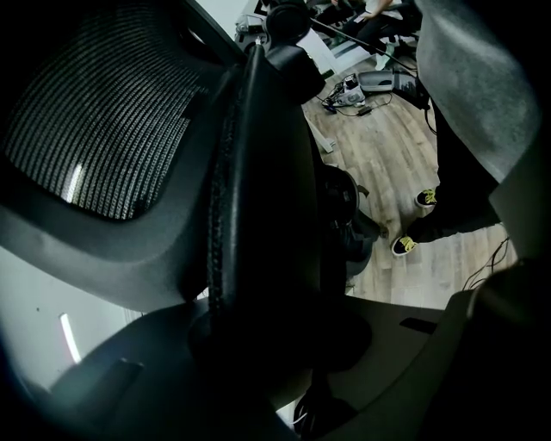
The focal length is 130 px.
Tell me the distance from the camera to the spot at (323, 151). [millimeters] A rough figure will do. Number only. 1166
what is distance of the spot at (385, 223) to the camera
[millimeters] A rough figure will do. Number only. 743
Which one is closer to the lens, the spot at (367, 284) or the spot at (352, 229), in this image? spot at (352, 229)
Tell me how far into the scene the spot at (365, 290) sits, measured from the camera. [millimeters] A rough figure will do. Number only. 746
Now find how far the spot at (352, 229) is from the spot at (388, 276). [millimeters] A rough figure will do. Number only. 642
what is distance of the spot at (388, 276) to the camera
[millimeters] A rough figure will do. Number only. 657
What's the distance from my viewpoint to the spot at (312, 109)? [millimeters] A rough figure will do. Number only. 1308
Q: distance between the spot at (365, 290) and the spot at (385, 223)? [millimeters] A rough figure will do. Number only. 492
